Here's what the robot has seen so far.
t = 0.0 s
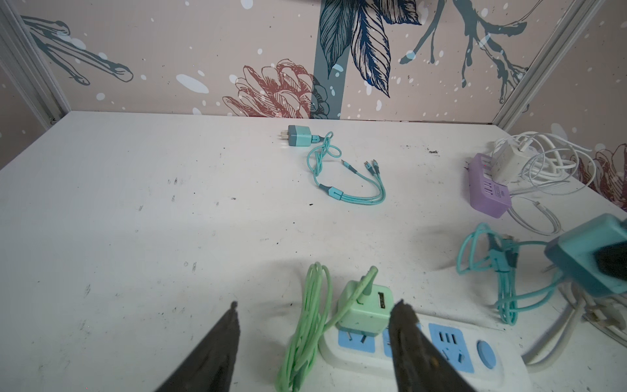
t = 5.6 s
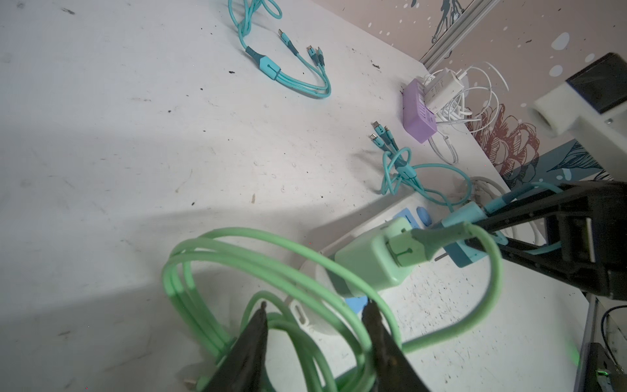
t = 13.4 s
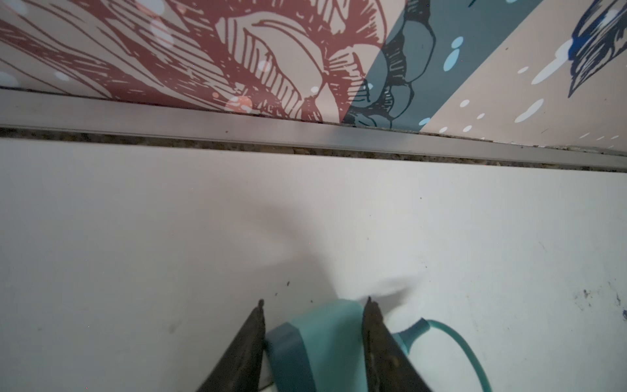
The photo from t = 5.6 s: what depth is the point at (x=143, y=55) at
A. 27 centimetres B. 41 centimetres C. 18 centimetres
C.
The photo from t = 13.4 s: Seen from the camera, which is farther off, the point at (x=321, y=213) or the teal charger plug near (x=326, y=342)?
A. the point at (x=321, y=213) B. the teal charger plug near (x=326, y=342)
A.
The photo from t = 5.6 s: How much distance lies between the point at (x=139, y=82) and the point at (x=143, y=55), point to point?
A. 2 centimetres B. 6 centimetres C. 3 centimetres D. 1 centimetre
C.
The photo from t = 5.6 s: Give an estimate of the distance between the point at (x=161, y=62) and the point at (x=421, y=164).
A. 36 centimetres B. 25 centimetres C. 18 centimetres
A.
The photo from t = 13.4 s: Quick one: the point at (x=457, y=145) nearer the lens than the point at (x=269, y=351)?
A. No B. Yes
A.
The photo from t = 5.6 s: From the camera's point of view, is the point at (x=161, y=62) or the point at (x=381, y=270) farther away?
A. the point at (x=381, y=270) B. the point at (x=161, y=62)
B.
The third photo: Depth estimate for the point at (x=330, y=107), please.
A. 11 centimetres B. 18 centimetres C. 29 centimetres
B.
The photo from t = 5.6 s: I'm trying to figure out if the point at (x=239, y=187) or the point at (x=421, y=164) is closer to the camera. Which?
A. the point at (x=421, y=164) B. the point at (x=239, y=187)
B.
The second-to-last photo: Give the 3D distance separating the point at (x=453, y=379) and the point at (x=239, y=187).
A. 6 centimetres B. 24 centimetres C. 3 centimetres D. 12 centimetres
B.
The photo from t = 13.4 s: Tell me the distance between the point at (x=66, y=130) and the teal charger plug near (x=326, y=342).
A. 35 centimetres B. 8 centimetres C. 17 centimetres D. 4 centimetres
C.
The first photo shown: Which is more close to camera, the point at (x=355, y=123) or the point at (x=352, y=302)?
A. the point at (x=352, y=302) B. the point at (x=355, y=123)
A.
